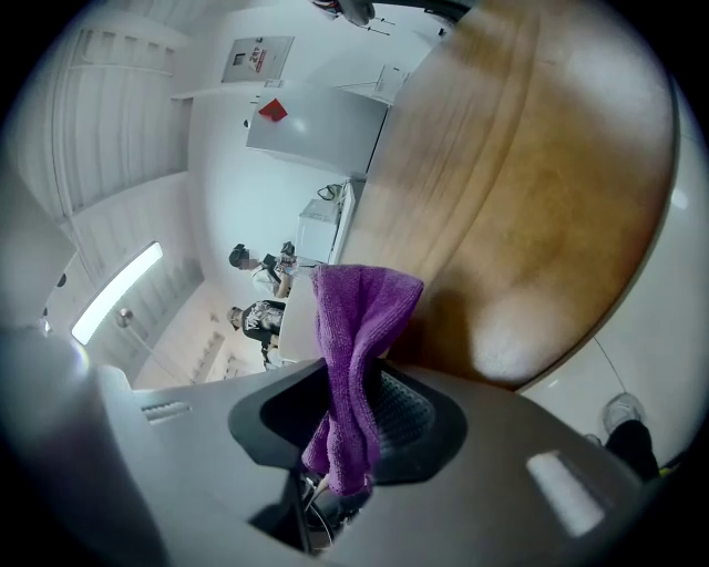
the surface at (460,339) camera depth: 0.084 meters.
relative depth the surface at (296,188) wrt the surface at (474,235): 1.579 meters.
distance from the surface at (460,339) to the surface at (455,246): 0.059 meters.
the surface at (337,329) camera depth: 0.095 meters.
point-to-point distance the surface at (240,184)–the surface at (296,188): 0.677 meters.
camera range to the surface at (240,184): 1.565 meters.
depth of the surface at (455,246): 0.099 meters.
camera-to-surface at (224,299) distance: 2.586 meters.
